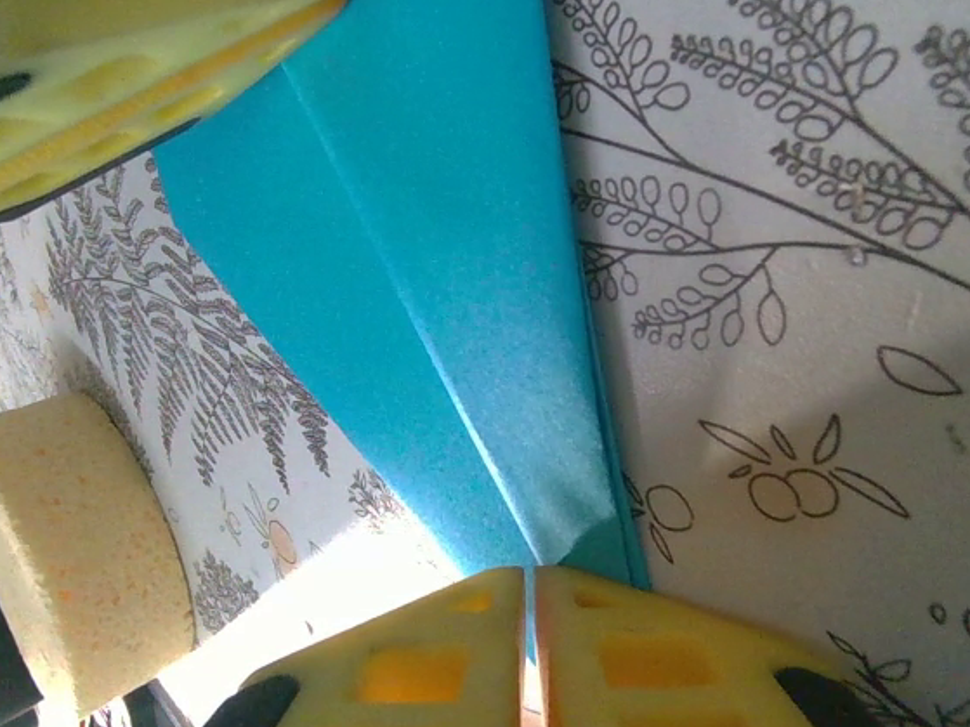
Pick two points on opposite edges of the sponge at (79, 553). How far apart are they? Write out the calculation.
Real size ~ 9.4 cm
Endpoints: (21, 408), (133, 688)
Size in pixels = sqrt((133 - 21)**2 + (688 - 408)**2) = 302 px
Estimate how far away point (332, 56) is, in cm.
8.6
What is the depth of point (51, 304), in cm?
22.5
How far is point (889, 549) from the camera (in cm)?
6.0
